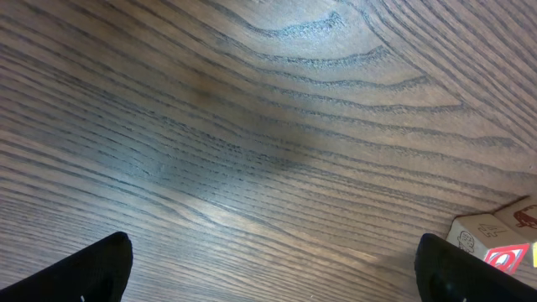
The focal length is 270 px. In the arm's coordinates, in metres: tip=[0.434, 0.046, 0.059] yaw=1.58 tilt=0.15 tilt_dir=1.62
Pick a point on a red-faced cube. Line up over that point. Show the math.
Red-faced cube: at (480, 234)
Spot straight below the gripper: (250, 160)
Error right in the picture: about 0.153 m
Error up in the picture: about -0.056 m
Picture right, in the arm's axes = (cos(yaw), sin(yaw)) = (cos(1.58), sin(1.58)) = (-0.009, 1.000)
Picture up, in the arm's axes = (-sin(yaw), cos(yaw)) = (-1.000, -0.009)
Move = error right * picture right + error up * picture up = 0.153 * (-0.009, 1.000) + (-0.056) * (-1.000, -0.009) = (0.055, 0.154) m
Target = tip + move = (0.434, 0.046) + (0.055, 0.154) = (0.489, 0.200) m
Distance to move = sqrt(0.055^2 + 0.154^2) = 0.164 m
Lined up to begin with (within 0.02 m)? 0.164 >= 0.02, so no
